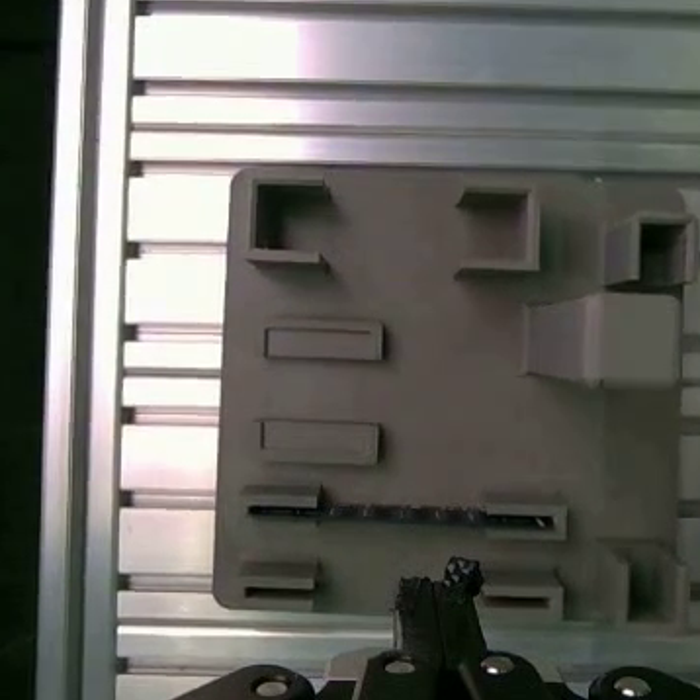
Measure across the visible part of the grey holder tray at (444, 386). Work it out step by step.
Physical span: about 21.5 cm
Opposite edges: (223, 384), (679, 403)
Apparent span = sqrt((679 - 223)^2 + (403 - 384)^2) = 456 px
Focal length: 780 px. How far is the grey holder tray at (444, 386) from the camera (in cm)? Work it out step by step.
Depth = focal length * physical span / apparent span = 780 * 21.5 / 456 = 36.8 cm
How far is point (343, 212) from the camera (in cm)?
36.7
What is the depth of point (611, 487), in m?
0.363
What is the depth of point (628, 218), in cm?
33.6
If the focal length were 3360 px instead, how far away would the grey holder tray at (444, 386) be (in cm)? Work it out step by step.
Depth = focal length * physical span / apparent span = 3360 * 21.5 / 456 = 158.4 cm
